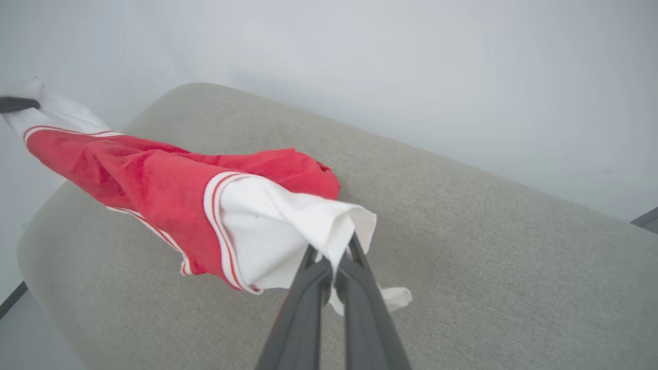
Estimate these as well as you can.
distance from camera to the point at <70, 63>?
=> Somewhere near 27.0 inches.
If I'm looking through this camera, how far away is the point at <108, 242>?
=> It's about 15.2 inches away.
What's the distance from my viewpoint to the point at <89, 300>?
=> About 13.8 inches from the camera.
Between the point at <70, 58> and the point at <492, 288>, which is at greater depth?
=> The point at <70, 58>, it's more distant.
Let me check the distance from the point at <108, 242> to the point at <89, 300>.
=> About 3.4 inches.
Checking: how far is the point at <204, 333> from my camera right now?
=> The depth is 11.6 inches.
What's the range from the camera to the point at <114, 347>?
=> The depth is 12.4 inches.
